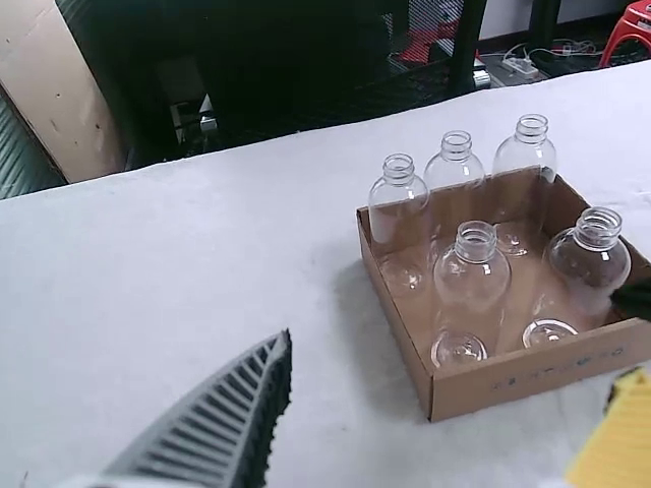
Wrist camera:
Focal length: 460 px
Q: What's the spatial distance between the brown board at <41, 102> and the white plug strip at <517, 67> (centimetres)? Number only.
A: 200.4
Q: Is the distance from the camera to the white plug strip at <517, 67> smaller than the distance from the camera to the brown board at <41, 102>? Reply YES or NO.
A: NO
Q: Please report the distance between the lens and the spot at <574, 261>. I need it in centimetres. Number only.
A: 24.1
Q: Give me the depth of the spot at <246, 102>. I need it in centimetres. Number only.
A: 71.7
Q: What is the depth separation between the spot at <177, 199> and the spot at <460, 23>, the farther of the two (centimetres)? Number only.
A: 21.4
